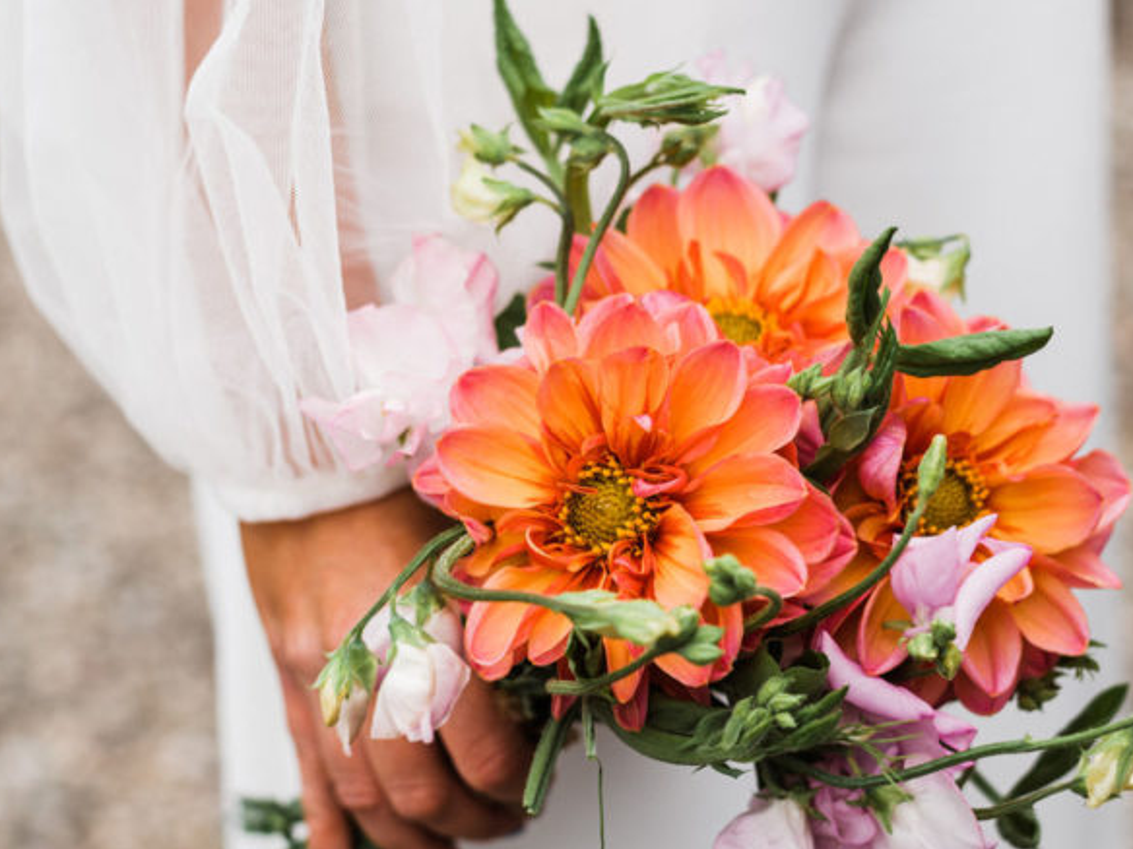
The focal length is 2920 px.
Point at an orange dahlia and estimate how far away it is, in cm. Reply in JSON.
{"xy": [627, 477], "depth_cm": 73.7}
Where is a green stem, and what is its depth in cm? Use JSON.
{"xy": [1040, 747], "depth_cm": 73.2}
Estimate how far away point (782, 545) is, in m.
0.722
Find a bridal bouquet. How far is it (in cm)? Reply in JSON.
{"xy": [689, 535], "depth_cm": 72.2}
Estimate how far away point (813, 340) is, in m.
0.790
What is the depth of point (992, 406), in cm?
77.1
